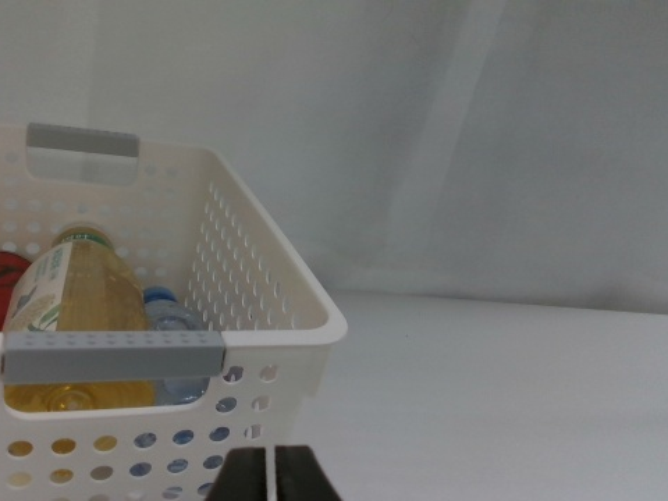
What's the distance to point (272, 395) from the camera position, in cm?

26.8 cm

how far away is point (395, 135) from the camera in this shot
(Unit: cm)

54.1 cm

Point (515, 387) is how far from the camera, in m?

0.466 m

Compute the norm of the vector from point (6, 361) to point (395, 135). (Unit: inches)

15.6 in

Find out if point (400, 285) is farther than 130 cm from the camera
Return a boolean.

false

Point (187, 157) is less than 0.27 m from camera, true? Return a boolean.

false

